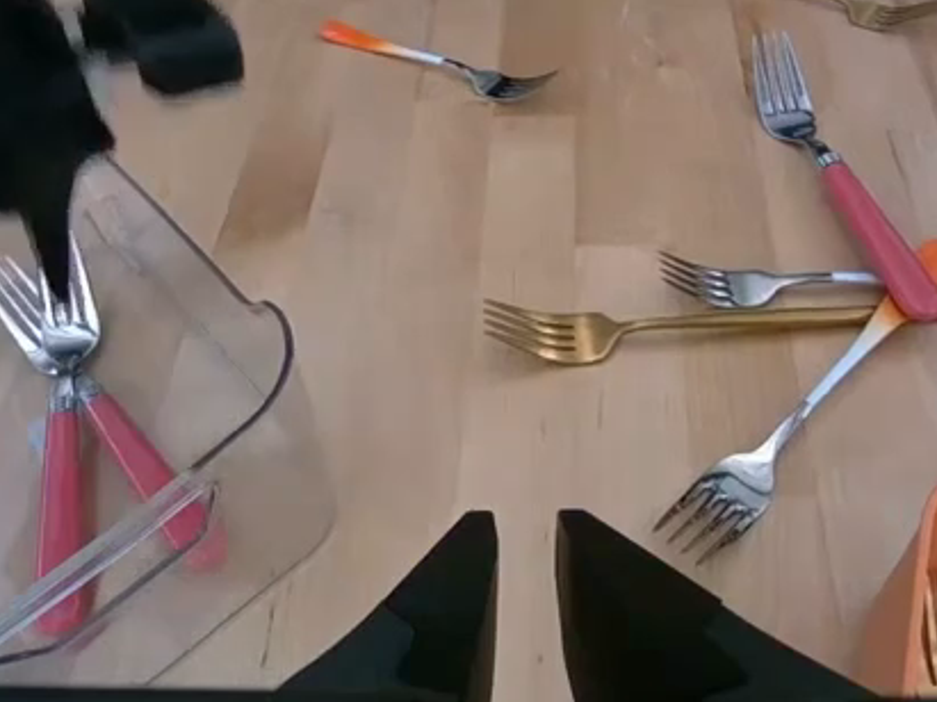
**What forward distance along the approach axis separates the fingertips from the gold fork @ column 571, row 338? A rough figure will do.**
I'd say 9 in.

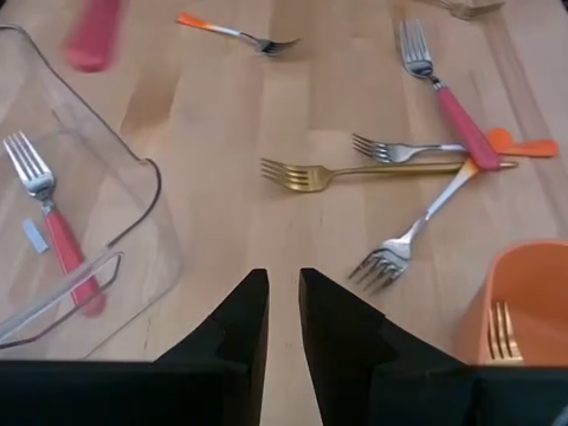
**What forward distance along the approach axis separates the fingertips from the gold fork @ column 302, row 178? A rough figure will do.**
I'd say 9 in.

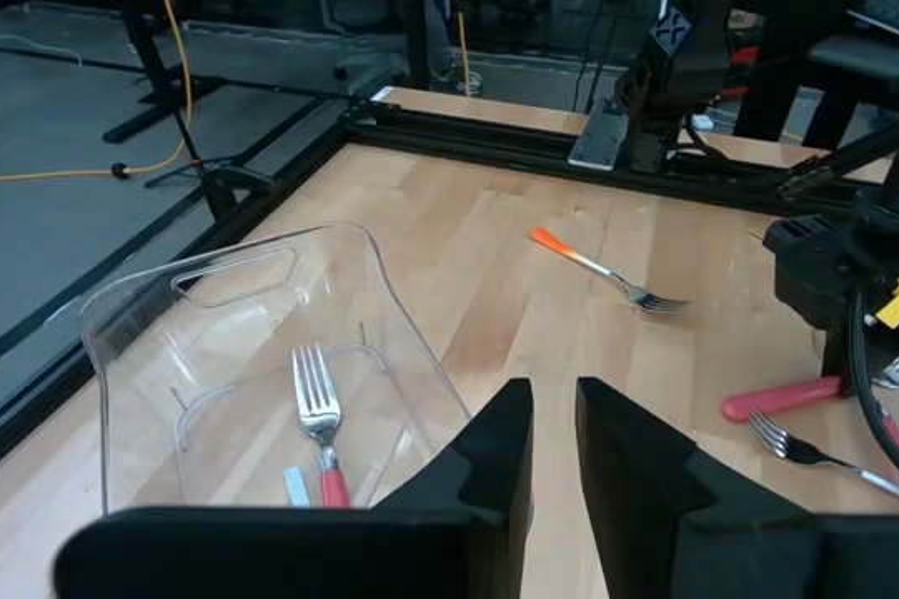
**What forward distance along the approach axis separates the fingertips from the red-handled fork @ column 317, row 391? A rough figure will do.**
I'd say 9 in.

